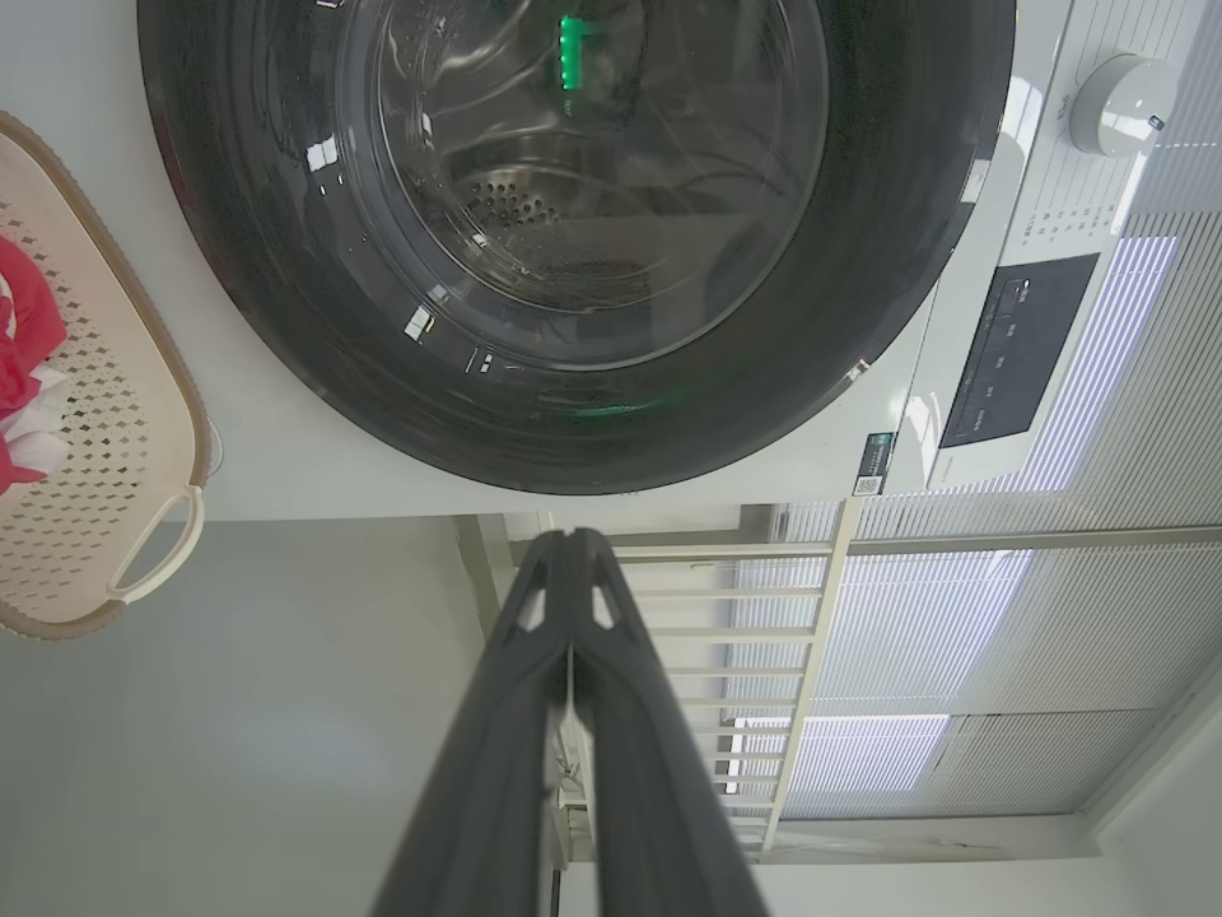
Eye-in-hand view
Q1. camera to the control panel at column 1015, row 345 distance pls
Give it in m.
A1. approx. 0.458 meters

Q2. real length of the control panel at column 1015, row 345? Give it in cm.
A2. approx. 14.6 centimeters

